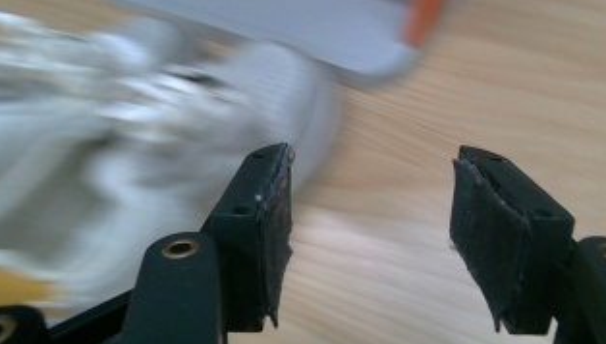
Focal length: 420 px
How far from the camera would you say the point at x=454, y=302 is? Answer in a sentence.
Looking through the camera, the point at x=454, y=302 is about 157 mm away.

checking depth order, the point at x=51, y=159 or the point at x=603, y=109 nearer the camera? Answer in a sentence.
Of the two, the point at x=51, y=159 and the point at x=603, y=109, the one nearest the camera is the point at x=51, y=159.

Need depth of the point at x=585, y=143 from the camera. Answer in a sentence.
The distance from the camera to the point at x=585, y=143 is 187 mm.

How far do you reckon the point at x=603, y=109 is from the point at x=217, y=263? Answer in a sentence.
The 3D distance between the point at x=603, y=109 and the point at x=217, y=263 comes to 214 mm.

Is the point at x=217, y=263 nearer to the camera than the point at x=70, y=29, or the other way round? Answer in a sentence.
From the camera's viewpoint, the closer of the point at x=70, y=29 and the point at x=217, y=263 is the point at x=217, y=263.

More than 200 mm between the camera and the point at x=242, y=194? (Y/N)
N

